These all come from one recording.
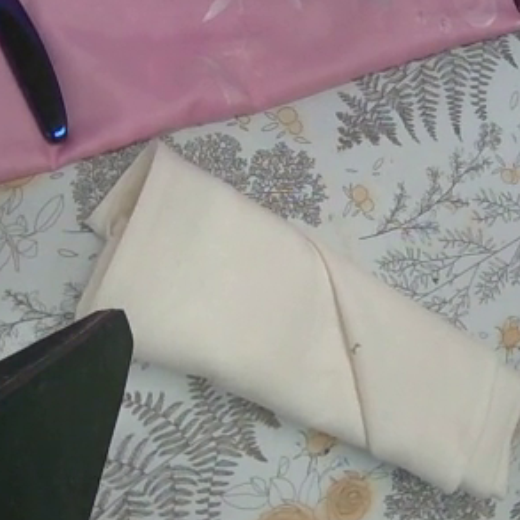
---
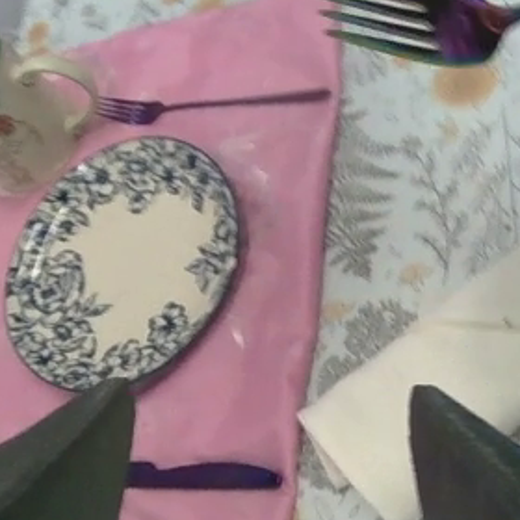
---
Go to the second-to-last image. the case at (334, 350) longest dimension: 260 mm
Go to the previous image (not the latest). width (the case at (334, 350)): 84 mm
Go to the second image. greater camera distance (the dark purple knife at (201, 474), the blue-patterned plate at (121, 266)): the blue-patterned plate
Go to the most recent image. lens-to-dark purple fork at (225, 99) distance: 606 mm
